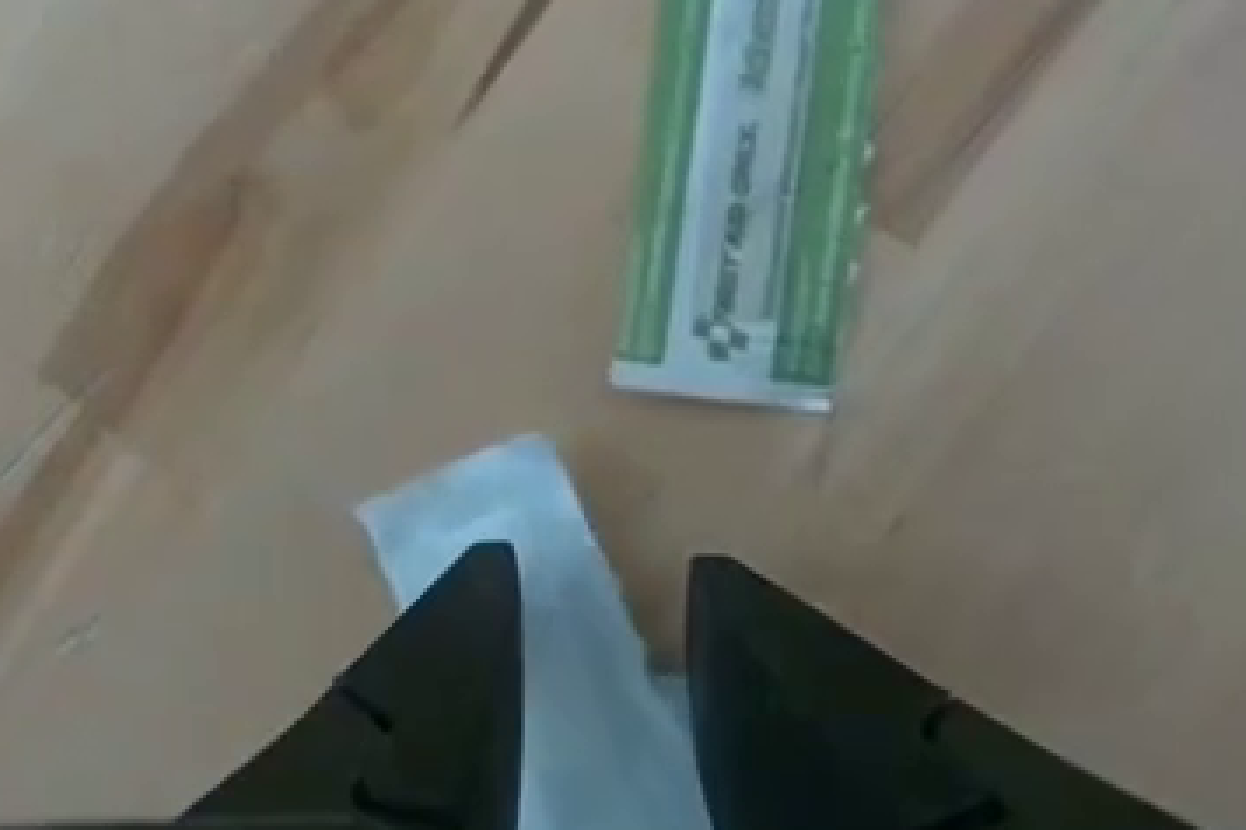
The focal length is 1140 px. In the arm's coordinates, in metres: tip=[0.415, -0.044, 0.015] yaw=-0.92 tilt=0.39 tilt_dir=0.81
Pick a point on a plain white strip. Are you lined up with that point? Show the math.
Plain white strip: pixel (582, 656)
Spot straight below the gripper: (614, 594)
Error right in the picture ≈ -0.003 m
Error up in the picture ≈ -0.006 m
Picture right, in the arm's axes = (cos(yaw), sin(yaw)) = (cos(-0.92), sin(-0.92)) = (0.606, -0.796)
Picture up, in the arm's axes = (-sin(yaw), cos(yaw)) = (0.796, 0.606)
Move = error right · picture right + error up · picture up = -0.003 · (0.606, -0.796) + (-0.006) · (0.796, 0.606) = (-0.007, -0.001) m
New position = tip + move = (0.415, -0.044) + (-0.007, -0.001) = (0.408, -0.045) m
Length of the move = √((-0.007)² + (-0.001)²) = 0.007 m
Lined up (within 0.02 m)? 0.007 < 0.02, so yes
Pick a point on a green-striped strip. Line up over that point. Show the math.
Green-striped strip: pixel (764, 96)
Spot straight below the gripper: (614, 594)
Error right in the picture ≈ 0.015 m
Error up in the picture ≈ 0.049 m
Picture right, in the arm's axes = (cos(yaw), sin(yaw)) = (cos(-0.92), sin(-0.92)) = (0.606, -0.796)
Picture up, in the arm's axes = (-sin(yaw), cos(yaw)) = (0.796, 0.606)
Move = error right · picture right + error up · picture up = 0.015 · (0.606, -0.796) + 0.049 · (0.796, 0.606) = (0.048, 0.018) m
New position = tip + move = (0.415, -0.044) + (0.048, 0.018) = (0.463, -0.026) m
Length of the move = √(0.048² + 0.018²) = 0.051 m
Already lined up (within 0.02 m)? 0.051 ≥ 0.02, so no
